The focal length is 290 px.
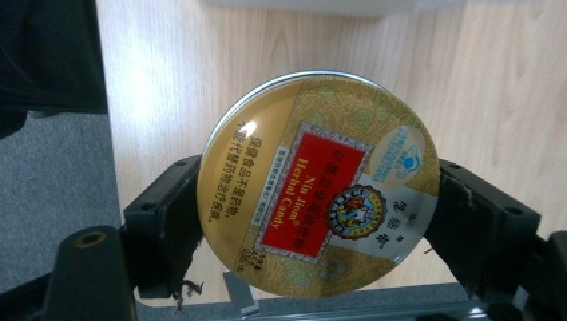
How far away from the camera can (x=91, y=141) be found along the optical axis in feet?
2.50

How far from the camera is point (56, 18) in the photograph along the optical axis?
0.737ft

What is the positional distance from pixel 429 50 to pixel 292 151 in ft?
0.75

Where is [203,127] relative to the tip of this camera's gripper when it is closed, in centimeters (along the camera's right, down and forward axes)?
(-7.2, -3.2, 12.0)

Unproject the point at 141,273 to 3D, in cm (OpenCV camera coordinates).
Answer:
(-3.5, 2.8, 7.1)

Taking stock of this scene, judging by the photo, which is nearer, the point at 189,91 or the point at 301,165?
the point at 301,165

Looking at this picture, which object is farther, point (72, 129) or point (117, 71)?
point (72, 129)

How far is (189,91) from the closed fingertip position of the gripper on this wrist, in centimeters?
14.9

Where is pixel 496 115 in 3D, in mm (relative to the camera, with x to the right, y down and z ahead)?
(204, -42, 276)

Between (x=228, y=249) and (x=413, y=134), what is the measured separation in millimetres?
60

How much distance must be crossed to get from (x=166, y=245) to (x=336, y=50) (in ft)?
0.68

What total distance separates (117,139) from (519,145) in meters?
0.37

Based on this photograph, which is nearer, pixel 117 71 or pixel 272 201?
pixel 272 201

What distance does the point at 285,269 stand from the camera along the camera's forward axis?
87 mm

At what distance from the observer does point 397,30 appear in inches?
9.27

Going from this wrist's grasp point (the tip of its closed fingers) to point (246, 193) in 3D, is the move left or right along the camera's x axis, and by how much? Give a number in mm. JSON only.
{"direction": "left", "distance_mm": 19}

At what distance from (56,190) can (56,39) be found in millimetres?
721

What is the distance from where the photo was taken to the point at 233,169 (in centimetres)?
7.6

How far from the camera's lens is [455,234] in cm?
8.2

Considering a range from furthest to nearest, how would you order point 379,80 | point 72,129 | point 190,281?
1. point 72,129
2. point 190,281
3. point 379,80

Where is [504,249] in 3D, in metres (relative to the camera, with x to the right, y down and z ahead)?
(0.053, 0.021, 0.069)

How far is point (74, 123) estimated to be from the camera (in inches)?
29.19

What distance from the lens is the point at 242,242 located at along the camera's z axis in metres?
0.08

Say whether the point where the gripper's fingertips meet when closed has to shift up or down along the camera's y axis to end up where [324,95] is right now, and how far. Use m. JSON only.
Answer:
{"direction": "up", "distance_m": 0.022}

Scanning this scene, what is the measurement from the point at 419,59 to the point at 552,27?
0.13 meters

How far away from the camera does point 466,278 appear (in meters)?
0.08

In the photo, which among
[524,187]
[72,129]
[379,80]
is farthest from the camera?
[72,129]
